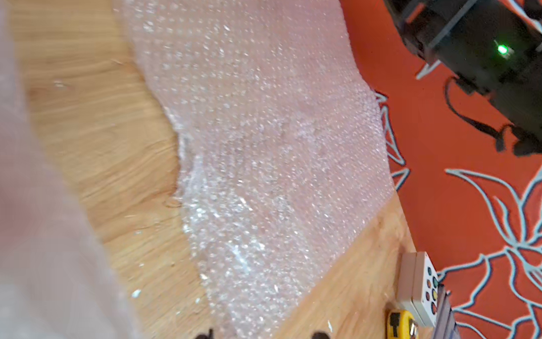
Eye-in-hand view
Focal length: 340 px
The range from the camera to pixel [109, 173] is 206 mm.
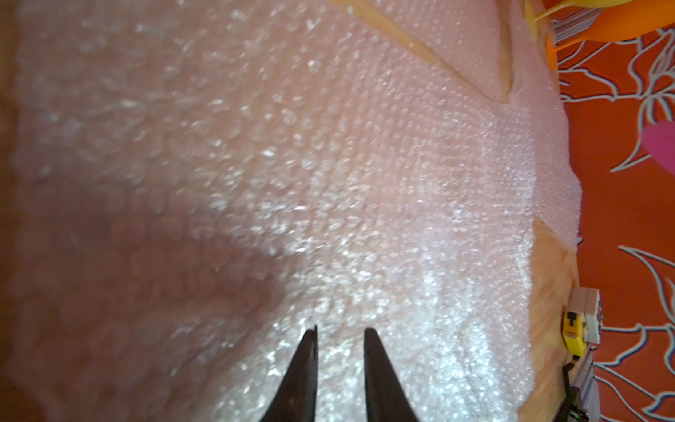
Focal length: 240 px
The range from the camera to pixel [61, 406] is 71 mm.
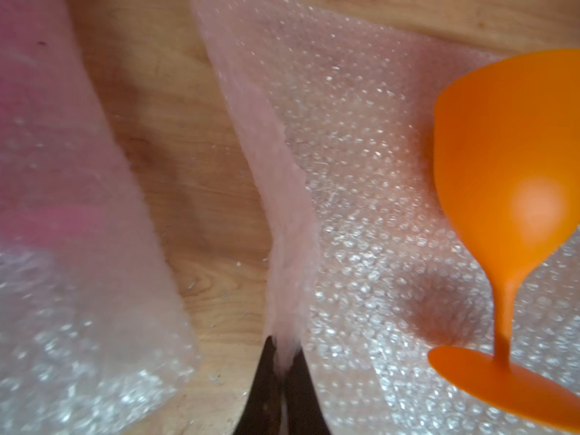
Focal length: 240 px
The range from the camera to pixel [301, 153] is 174 mm.
